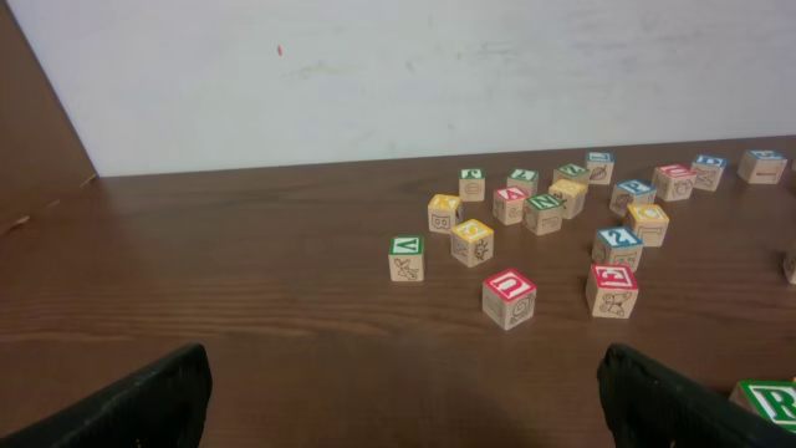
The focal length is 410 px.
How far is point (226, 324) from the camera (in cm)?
34.5
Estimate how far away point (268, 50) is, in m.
0.547
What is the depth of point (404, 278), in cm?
37.1
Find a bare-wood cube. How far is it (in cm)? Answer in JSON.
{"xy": [510, 290], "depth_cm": 30.8}
